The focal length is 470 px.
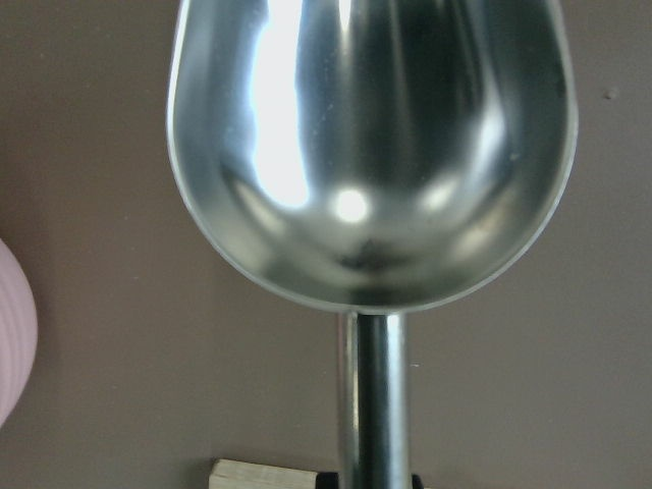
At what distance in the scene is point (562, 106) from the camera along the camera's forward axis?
0.474 feet

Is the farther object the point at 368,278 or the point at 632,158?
the point at 632,158

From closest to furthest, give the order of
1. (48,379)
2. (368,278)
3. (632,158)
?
(368,278) → (632,158) → (48,379)

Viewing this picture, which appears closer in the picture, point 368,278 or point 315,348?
point 368,278

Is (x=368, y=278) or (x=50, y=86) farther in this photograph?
(x=50, y=86)

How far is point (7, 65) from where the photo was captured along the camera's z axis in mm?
296

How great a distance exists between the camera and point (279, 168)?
13.8 centimetres

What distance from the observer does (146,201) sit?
30.6 centimetres

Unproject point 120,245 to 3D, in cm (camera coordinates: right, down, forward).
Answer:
(-13.8, 0.1, 31.5)

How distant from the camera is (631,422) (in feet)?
0.993

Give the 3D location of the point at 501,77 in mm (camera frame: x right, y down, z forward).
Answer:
(50, -47, 134)

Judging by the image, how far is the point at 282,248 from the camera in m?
0.134

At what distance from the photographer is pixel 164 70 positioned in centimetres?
28.4

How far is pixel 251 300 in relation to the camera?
314 millimetres

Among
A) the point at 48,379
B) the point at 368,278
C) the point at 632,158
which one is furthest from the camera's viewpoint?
the point at 48,379

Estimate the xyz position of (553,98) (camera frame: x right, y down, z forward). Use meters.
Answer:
(0.068, -0.044, 0.142)

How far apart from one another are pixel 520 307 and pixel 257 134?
0.221 metres

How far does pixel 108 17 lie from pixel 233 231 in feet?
0.739

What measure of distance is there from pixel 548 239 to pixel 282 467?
0.241 meters

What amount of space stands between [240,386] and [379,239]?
232 millimetres

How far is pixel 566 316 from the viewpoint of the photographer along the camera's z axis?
291mm

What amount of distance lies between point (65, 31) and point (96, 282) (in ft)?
0.529

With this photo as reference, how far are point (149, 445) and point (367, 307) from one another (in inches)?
12.22
